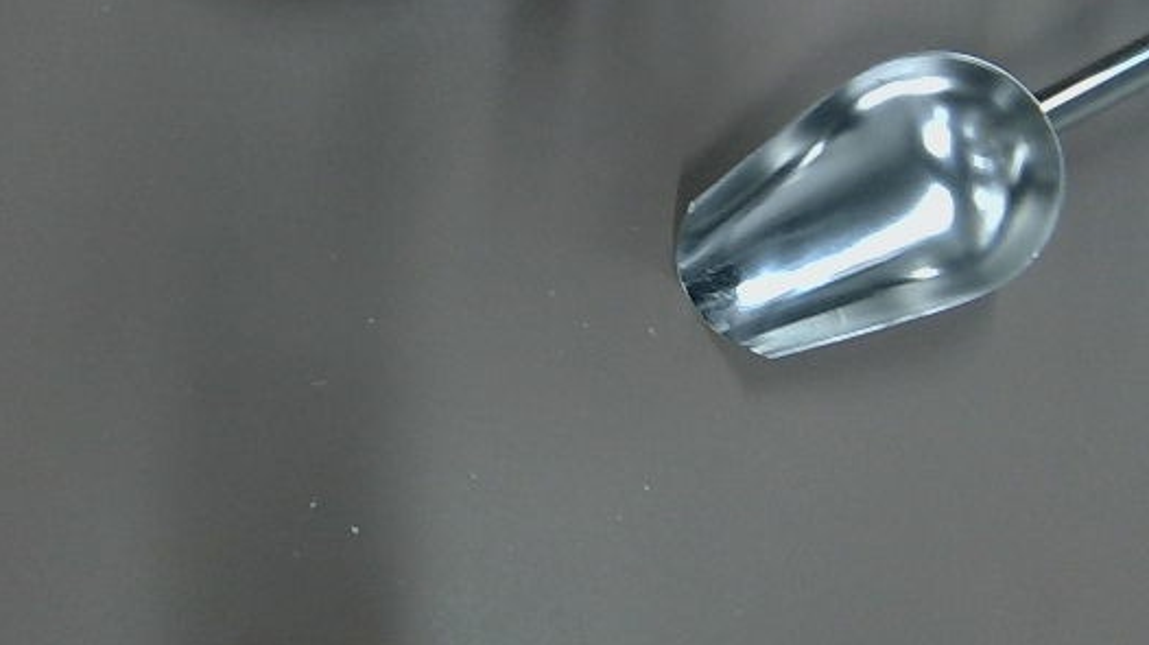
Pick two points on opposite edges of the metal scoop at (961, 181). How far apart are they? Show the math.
Real size ≈ 9.5 cm
Endpoints: (923, 53), (993, 290)
Size in pixels = √((993 − 923)² + (290 − 53)²) = 247 px
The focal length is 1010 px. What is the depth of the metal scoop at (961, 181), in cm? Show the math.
Depth = focal length × real size ÷ size in pixels = 1010 × 9.5 ÷ 247 = 38.8 cm
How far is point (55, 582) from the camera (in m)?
0.393
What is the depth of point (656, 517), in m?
0.406
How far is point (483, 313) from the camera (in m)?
0.411
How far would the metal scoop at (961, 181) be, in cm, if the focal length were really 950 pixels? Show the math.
Depth = focal length × real size ÷ size in pixels = 950 × 9.5 ÷ 247 = 36.5 cm
